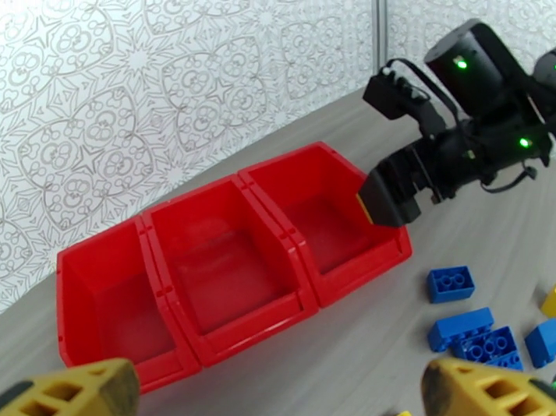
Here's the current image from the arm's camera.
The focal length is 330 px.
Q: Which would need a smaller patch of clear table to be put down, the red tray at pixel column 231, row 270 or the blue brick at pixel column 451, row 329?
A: the blue brick
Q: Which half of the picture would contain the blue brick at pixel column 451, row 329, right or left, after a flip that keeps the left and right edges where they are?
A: right
